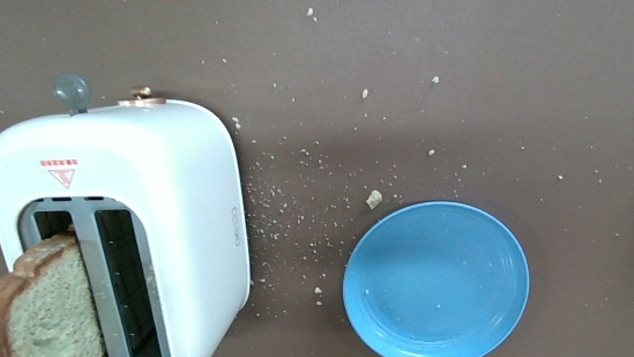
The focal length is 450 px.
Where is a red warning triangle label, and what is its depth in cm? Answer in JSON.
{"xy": [62, 176], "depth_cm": 29.0}
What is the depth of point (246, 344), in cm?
52.3
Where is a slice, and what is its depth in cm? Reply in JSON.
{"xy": [52, 355], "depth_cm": 29.5}
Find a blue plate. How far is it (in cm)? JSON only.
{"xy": [437, 275], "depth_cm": 48.8}
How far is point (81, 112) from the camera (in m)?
0.304
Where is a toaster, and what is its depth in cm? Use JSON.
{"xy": [134, 173], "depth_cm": 29.3}
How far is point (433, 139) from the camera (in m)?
0.443
